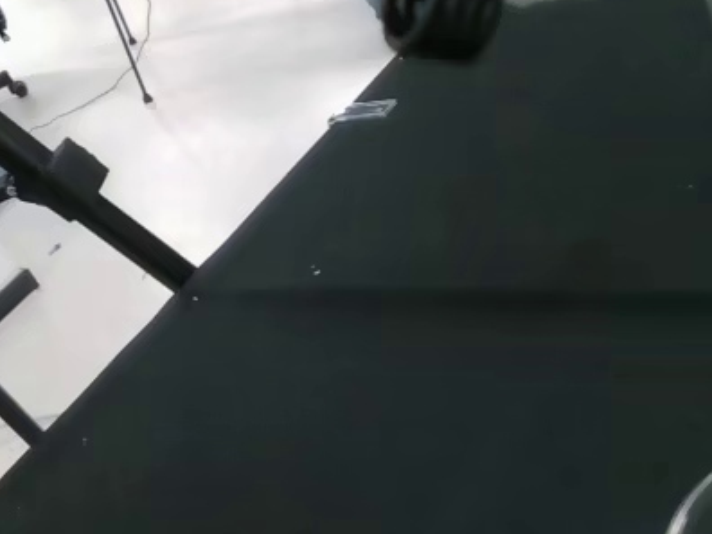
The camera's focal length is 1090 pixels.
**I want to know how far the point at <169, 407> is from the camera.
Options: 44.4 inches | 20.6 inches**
20.6 inches

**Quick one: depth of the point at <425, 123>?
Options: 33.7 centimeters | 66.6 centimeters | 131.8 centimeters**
66.6 centimeters

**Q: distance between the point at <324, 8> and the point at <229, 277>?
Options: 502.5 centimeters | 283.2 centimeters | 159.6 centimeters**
283.2 centimeters

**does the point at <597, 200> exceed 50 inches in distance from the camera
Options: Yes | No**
No

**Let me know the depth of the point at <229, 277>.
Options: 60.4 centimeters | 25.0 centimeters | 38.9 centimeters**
60.4 centimeters

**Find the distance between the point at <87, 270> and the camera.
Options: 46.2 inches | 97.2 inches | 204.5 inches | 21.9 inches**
97.2 inches

